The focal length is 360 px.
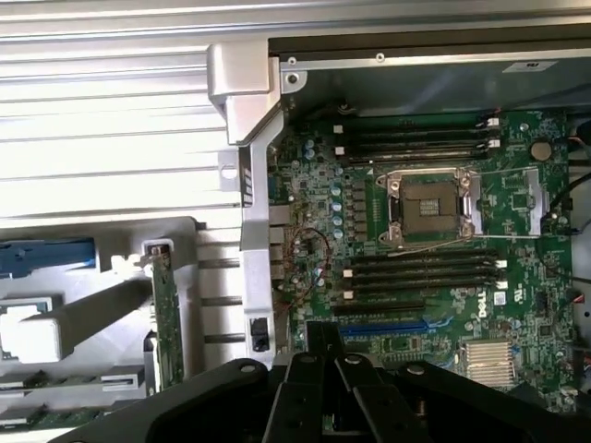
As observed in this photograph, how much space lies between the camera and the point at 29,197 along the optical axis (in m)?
0.37

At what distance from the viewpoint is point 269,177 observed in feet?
1.16

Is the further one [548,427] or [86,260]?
[86,260]

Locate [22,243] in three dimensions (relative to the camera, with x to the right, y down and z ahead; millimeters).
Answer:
(-187, 12, 246)

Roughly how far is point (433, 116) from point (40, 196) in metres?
0.41

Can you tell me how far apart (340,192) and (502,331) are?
0.21 meters

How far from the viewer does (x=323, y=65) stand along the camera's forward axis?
20.2 centimetres

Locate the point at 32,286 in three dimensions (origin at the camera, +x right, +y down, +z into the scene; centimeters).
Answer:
(-26.7, 6.2, 36.6)

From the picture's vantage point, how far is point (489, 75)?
252 mm

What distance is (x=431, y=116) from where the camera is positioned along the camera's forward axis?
34.9 centimetres

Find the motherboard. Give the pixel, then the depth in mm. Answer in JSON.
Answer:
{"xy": [416, 232], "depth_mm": 354}

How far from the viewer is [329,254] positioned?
356 millimetres

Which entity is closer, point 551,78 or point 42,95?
point 551,78

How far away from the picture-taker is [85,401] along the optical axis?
367mm

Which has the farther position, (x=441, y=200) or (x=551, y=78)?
(x=441, y=200)

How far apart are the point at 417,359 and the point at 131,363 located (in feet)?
0.95

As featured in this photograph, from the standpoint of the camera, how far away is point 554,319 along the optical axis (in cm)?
35.7

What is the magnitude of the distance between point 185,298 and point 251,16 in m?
0.29
